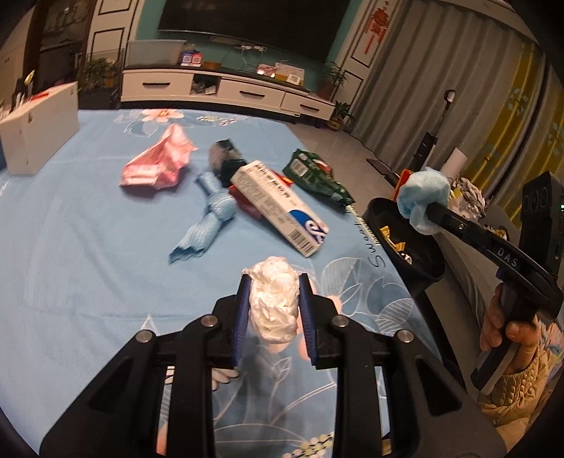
Find the white paper wad. Give the pixel, then the depth in meters.

x=273, y=299, 0.103 meters

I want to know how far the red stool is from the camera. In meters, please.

Not found.

For this image, is point x=355, y=99 less than 1 meter away from the camera? (Y/N)

N.

